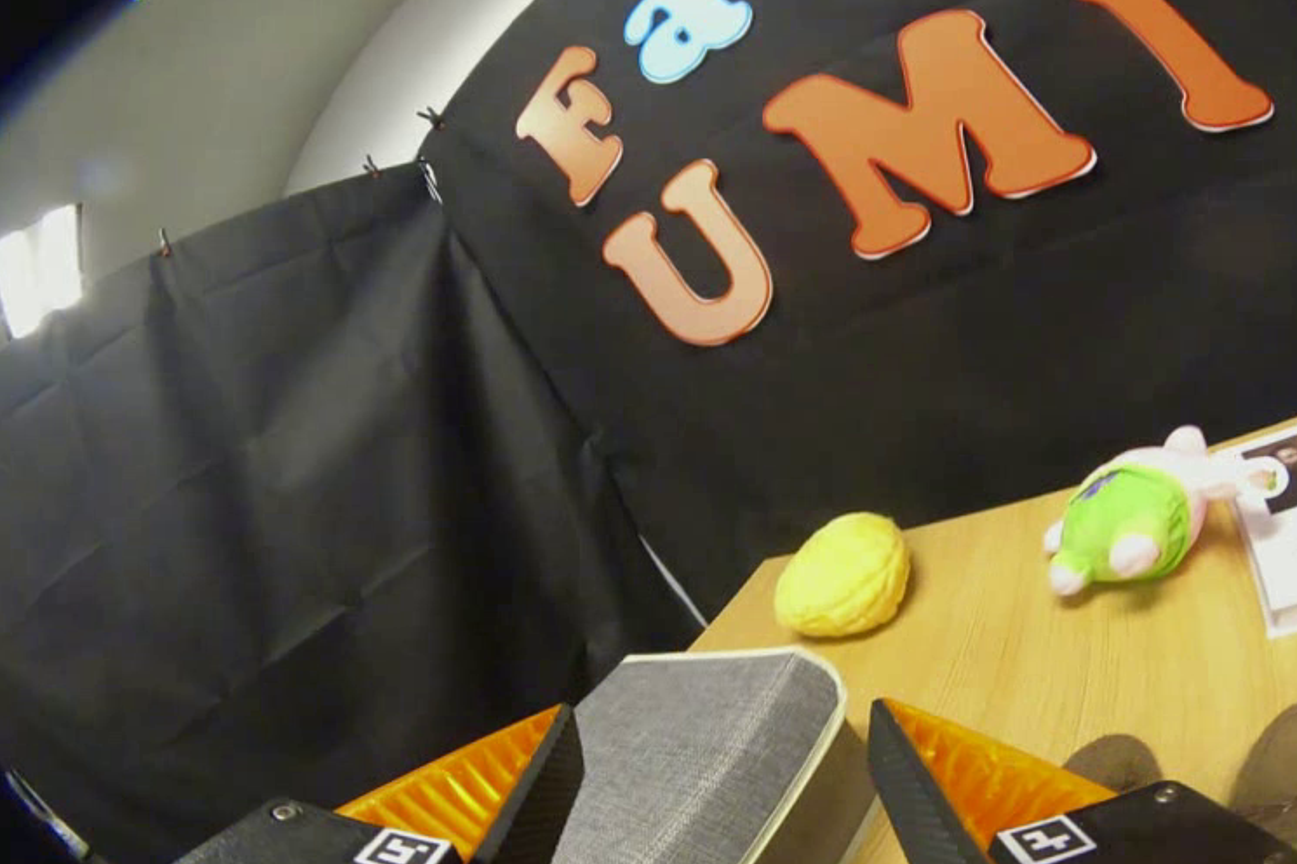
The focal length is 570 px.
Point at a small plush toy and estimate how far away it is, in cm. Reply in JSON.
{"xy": [1120, 540], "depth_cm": 36.4}
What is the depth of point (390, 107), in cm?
125.5
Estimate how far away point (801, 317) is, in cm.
81.6
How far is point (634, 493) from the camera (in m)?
1.19
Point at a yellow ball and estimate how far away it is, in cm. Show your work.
Location: (841, 584)
Edge pixels: (782, 574), (907, 574)
Apparent size = 907 - 782 = 125 px
True size ≈ 13.9 cm
Distance from the camera = focal length · true size / apparent size = 570 · 13.9 / 125 = 63.4 cm
